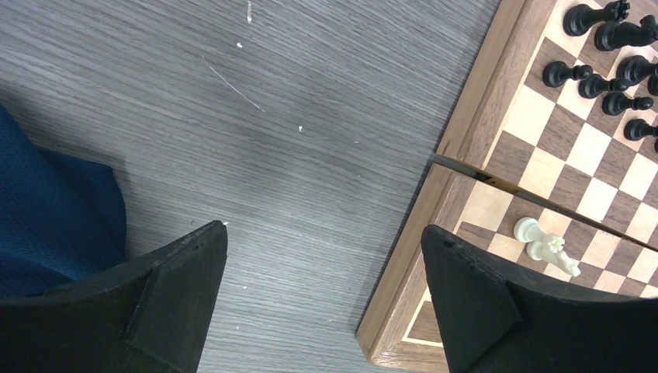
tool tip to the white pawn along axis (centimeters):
2.5
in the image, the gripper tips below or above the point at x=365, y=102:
below
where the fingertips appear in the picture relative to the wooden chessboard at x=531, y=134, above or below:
below
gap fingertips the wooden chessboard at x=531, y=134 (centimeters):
15.7
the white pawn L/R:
right
